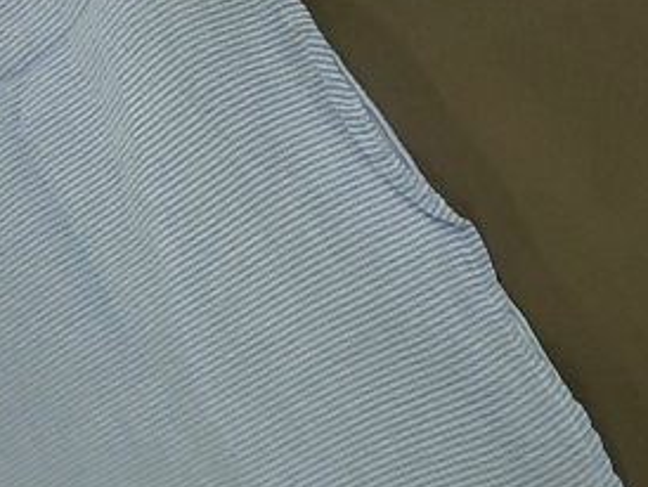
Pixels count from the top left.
How far off is the spot at [109, 112] from whoever took this picture?
The spot at [109, 112] sits 392 mm from the camera.
What is the distance between the spot at [79, 109] and the spot at [433, 91], measured point to point?
The spot at [79, 109] and the spot at [433, 91] are 132 mm apart.
Camera distance of the spot at [268, 43]?
By my estimate, the spot at [268, 43] is 365 mm from the camera.
How far is the spot at [590, 43] from where the picture was taken?
The scene depth at the spot at [590, 43] is 329 mm.
Between the spot at [415, 88] and the spot at [109, 112], how far is it?
Measured point to point, the spot at [109, 112] and the spot at [415, 88] are 113 mm apart.
How far from the camera would you say the spot at [433, 91] is?
The spot at [433, 91] sits 352 mm from the camera.
Tell me how far into the scene the spot at [415, 88] sits, measured from the camera.
Along the camera's viewing axis, the spot at [415, 88] is 354 mm out.
